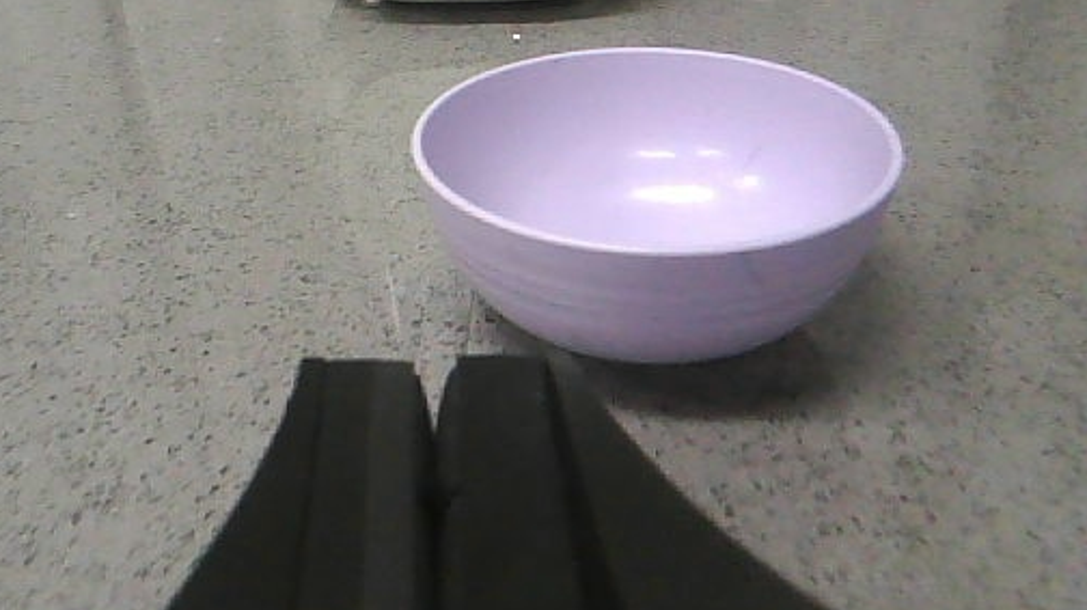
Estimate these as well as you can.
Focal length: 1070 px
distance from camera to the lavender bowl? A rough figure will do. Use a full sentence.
The z-distance from the camera to the lavender bowl is 35 centimetres.
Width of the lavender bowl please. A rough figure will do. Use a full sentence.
The real width of the lavender bowl is roughly 11 centimetres.
